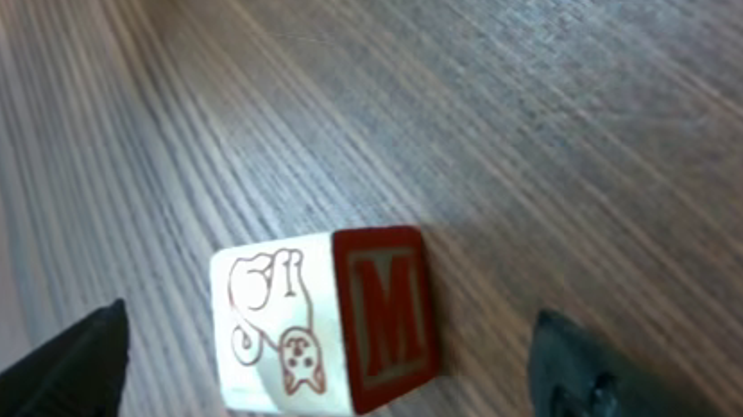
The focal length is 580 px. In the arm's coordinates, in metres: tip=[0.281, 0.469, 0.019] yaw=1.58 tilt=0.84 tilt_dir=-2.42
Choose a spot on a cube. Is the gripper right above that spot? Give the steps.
Cube: pixel (321, 296)
Where the gripper would land: (328, 337)
Offset right in the image ≈ -0.001 m
Offset up in the image ≈ 0.006 m
Image right, in the arm's axes = (cos(yaw), sin(yaw)) = (cos(1.58), sin(1.58)) = (-0.009, 1.000)
Image up, in the arm's axes = (-sin(yaw), cos(yaw)) = (-1.000, -0.009)
Move = offset right × image right + offset up × image up = -0.001 × (-0.009, 1.000) + 0.006 × (-1.000, -0.009) = (-0.006, -0.001) m
Goal = tip + move = (0.281, 0.469) + (-0.006, -0.001) = (0.275, 0.468) m
Distance to move = √((-0.006)² + (-0.001)²) = 0.006 m
Lined up (within 0.02 m)? 0.006 < 0.02, so yes
